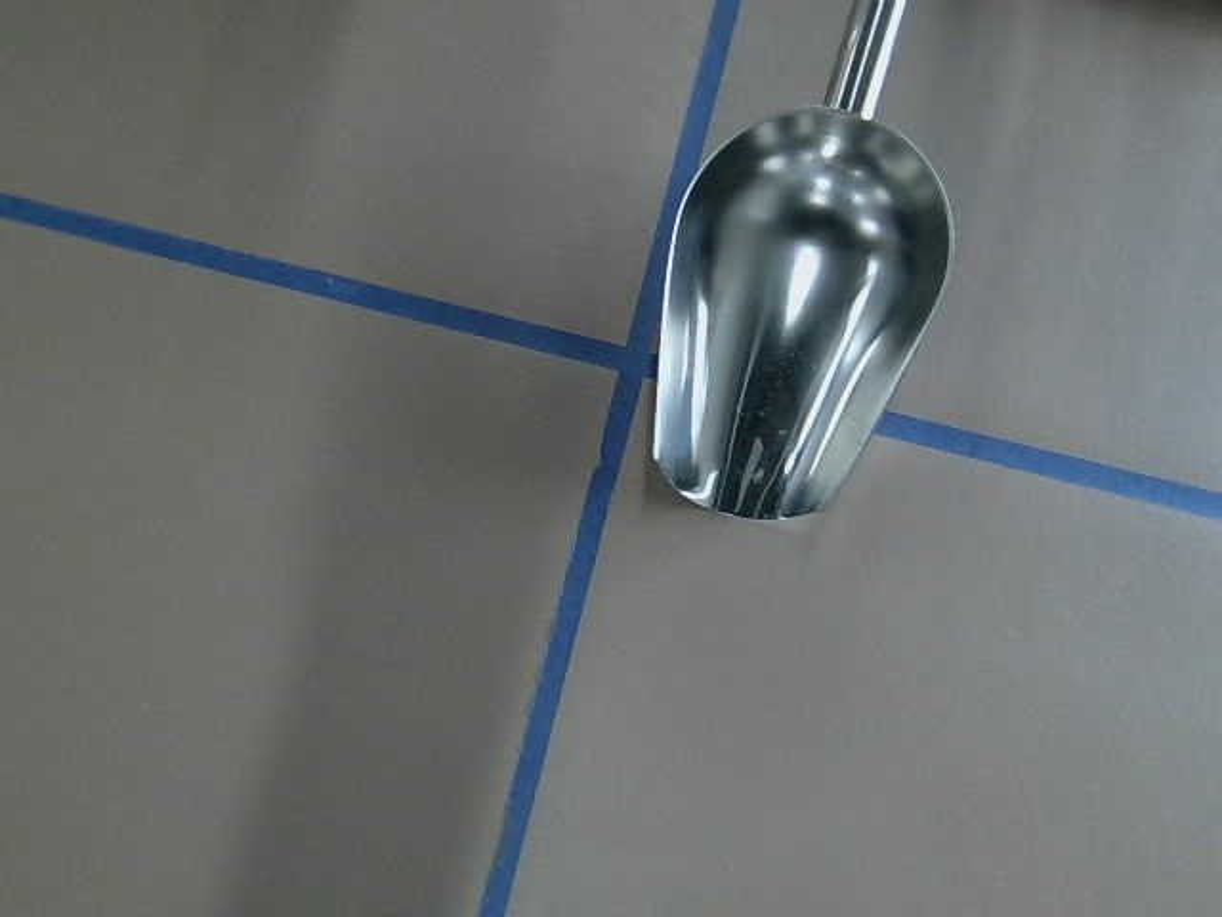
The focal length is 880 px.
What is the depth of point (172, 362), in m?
0.353
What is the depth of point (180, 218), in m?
0.356
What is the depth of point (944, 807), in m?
0.335
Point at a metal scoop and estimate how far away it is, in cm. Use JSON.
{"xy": [812, 239], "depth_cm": 31.4}
